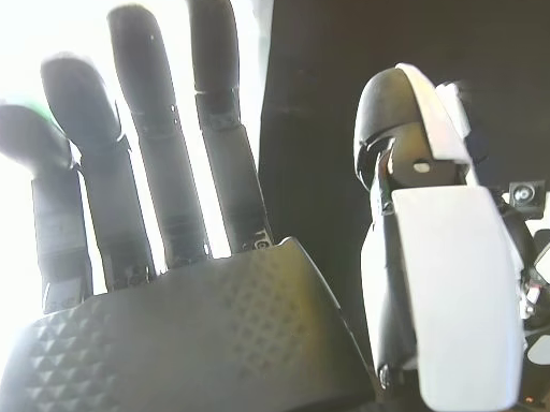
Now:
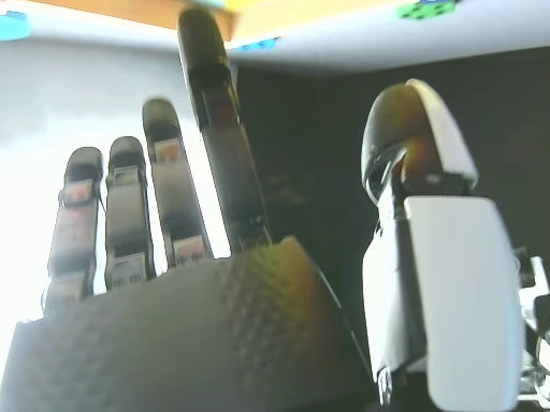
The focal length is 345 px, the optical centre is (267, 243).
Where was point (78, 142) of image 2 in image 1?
[162, 6]
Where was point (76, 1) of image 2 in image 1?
out of view
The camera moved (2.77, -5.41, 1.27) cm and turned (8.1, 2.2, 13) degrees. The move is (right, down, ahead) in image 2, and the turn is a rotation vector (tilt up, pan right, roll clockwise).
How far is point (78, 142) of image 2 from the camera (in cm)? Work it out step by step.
Match in image 1: (162, 6)
Lens distortion: too large to triangulate
Estimated depth ~ 33.6 cm
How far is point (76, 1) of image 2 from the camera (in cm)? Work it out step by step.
Match in image 1: out of view, so can't triangulate
Estimated depth ~ 17.2 cm
